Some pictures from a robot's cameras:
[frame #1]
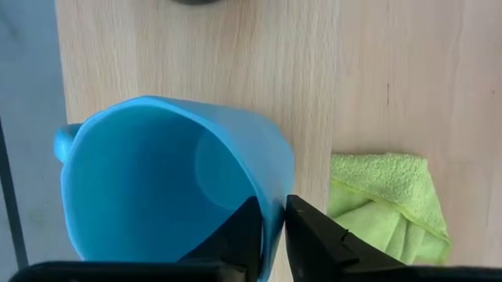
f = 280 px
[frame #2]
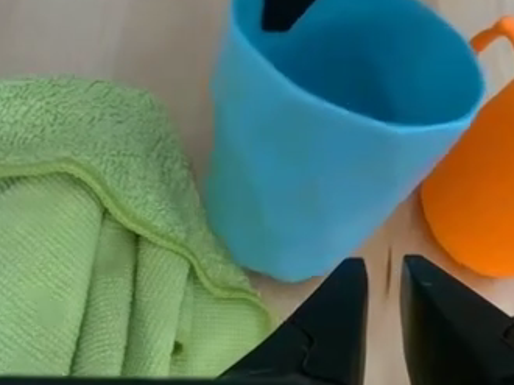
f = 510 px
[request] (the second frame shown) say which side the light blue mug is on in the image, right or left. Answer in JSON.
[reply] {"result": "right"}
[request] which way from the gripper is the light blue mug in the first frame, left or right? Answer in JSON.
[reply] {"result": "left"}
